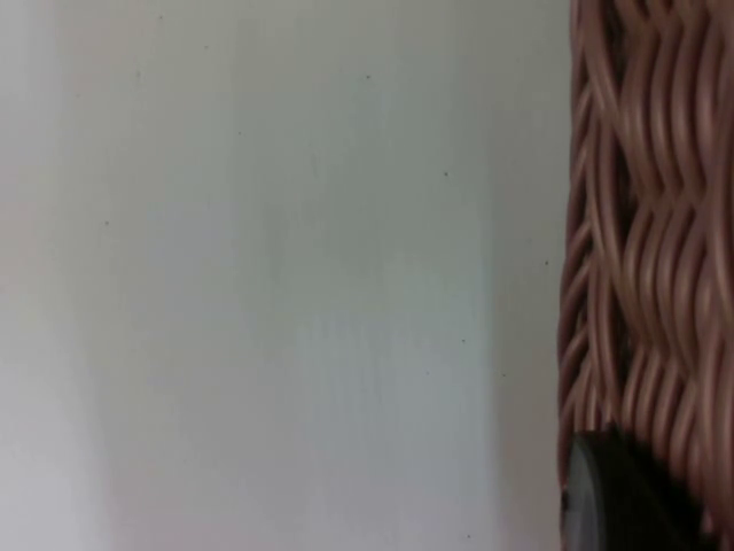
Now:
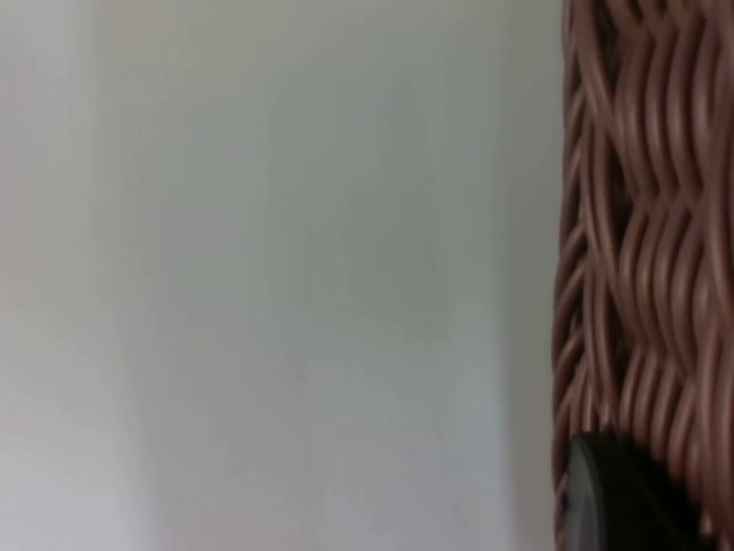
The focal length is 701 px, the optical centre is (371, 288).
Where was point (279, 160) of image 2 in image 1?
[201, 53]
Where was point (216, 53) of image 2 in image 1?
out of view
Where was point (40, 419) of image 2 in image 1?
out of view
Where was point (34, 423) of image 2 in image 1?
out of view
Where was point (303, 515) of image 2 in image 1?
[236, 436]
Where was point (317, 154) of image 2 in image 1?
[244, 48]
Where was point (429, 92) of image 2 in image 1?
out of view
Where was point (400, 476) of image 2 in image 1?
[338, 395]
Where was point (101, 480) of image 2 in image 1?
[13, 401]
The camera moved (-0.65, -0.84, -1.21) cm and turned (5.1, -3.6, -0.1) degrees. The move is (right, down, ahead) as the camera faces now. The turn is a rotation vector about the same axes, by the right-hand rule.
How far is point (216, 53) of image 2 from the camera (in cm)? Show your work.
Same point in image 1: out of view, so can't triangulate
Estimated depth ≈ 21.8 cm
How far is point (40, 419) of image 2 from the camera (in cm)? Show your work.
Same point in image 1: out of view, so can't triangulate
Estimated depth ≈ 20.6 cm
